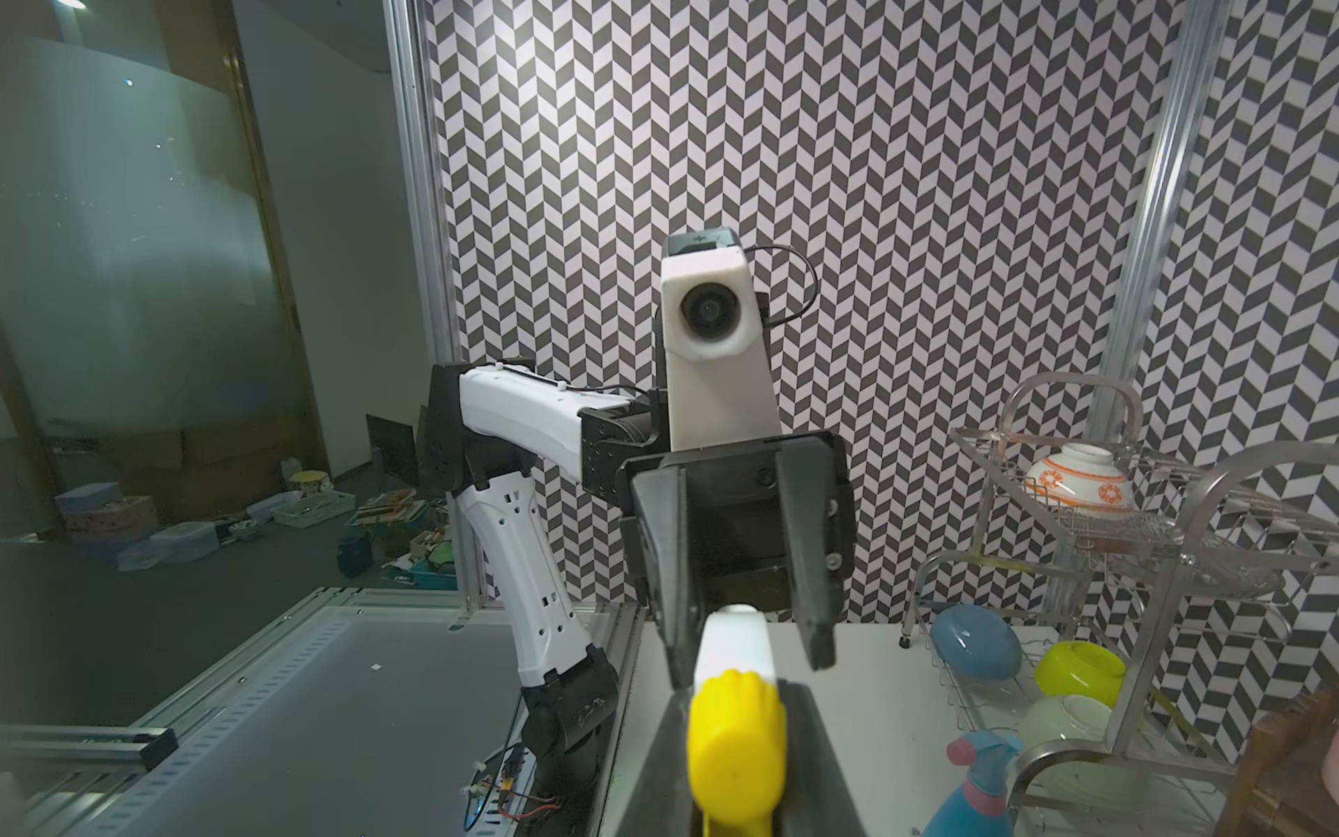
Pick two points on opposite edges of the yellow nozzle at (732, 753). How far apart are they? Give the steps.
Actual size ≈ 1.3 cm
Endpoints: (687, 753), (785, 753)
Size in pixels = 785 - 687 = 98 px
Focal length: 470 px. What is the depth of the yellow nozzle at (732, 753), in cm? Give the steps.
Depth = focal length · actual size / size in pixels = 470 · 1.3 / 98 = 6.2 cm
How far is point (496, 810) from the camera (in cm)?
47.6
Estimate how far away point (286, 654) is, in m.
0.669
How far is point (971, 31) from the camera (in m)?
0.593
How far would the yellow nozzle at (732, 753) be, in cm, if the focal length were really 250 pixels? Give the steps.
Depth = focal length · actual size / size in pixels = 250 · 1.3 / 98 = 3.3 cm
